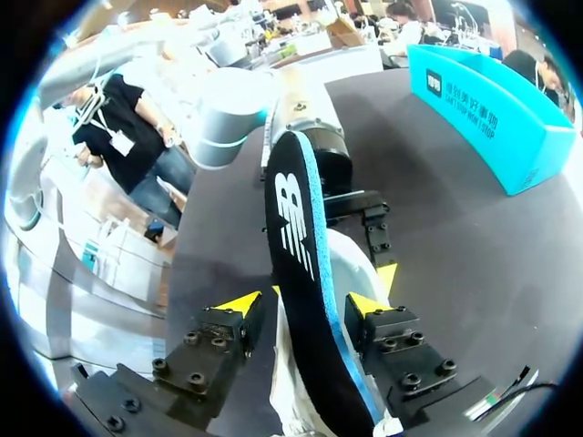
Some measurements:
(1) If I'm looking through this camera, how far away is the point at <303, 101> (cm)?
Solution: I'd say 20.7 cm.
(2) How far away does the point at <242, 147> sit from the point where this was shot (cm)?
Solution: I'd estimate 45.6 cm.
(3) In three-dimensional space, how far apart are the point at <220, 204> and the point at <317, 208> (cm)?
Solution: Somewhere around 33.4 cm.
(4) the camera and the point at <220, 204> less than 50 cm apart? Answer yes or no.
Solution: yes
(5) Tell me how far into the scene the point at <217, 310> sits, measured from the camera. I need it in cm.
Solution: 7.6 cm from the camera.
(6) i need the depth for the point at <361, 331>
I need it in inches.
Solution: 3.0 in from the camera.
